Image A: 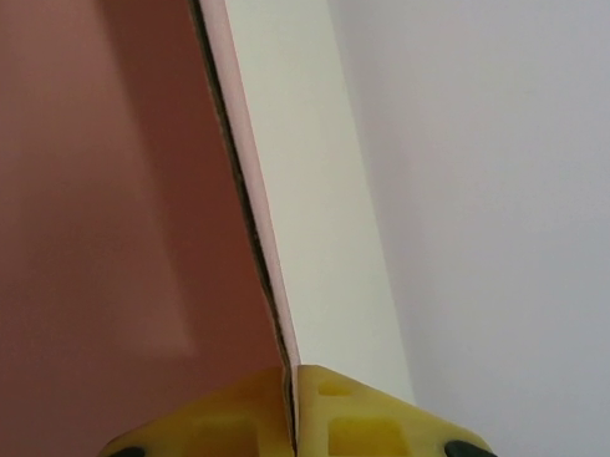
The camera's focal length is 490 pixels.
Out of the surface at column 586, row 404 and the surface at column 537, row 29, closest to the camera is the surface at column 537, row 29.
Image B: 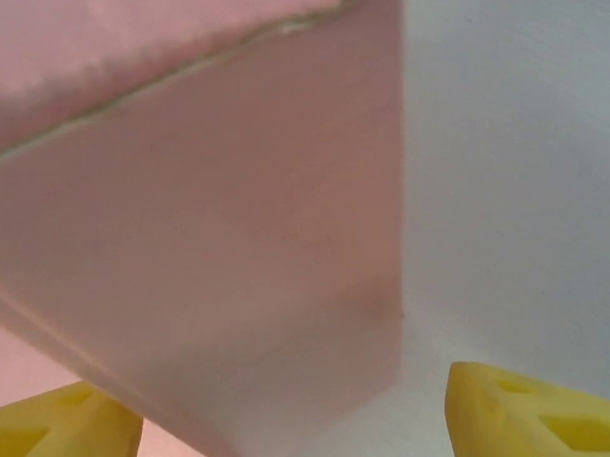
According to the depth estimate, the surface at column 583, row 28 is 7.4 inches from the camera.
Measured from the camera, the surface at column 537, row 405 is 3.0 inches away.
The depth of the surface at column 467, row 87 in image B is 8.0 inches.
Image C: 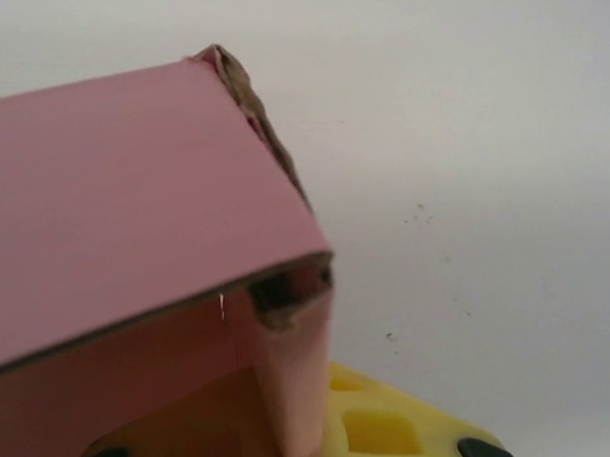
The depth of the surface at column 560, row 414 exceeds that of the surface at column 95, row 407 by 2.1 inches.
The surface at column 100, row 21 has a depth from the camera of 10.1 inches.
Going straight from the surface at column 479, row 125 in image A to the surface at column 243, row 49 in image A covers 10.1 inches.
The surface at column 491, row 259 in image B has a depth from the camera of 7.1 inches.
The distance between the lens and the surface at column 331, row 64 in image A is 16.0 inches.
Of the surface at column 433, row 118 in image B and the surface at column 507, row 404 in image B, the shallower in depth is the surface at column 507, row 404 in image B.
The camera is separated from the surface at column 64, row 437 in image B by 2.7 inches.
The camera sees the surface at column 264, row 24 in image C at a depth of 11.3 inches.
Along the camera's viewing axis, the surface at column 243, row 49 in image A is 10.8 inches out.
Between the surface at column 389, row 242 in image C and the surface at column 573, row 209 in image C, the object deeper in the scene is the surface at column 573, row 209 in image C.
